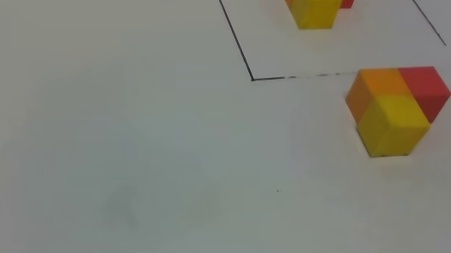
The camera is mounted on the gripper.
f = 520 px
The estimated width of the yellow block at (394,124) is 2.5 in.
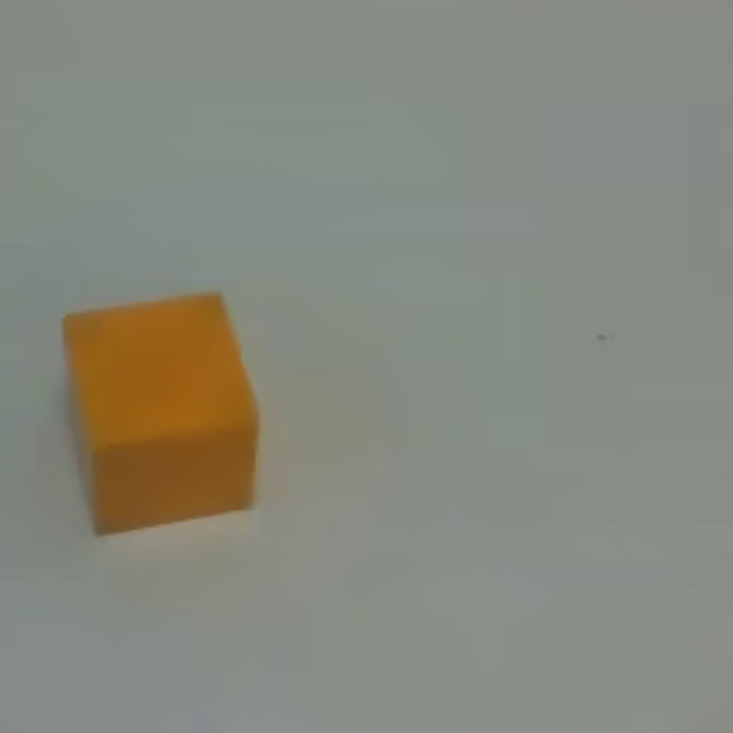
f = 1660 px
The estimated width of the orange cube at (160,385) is 1.6 in.
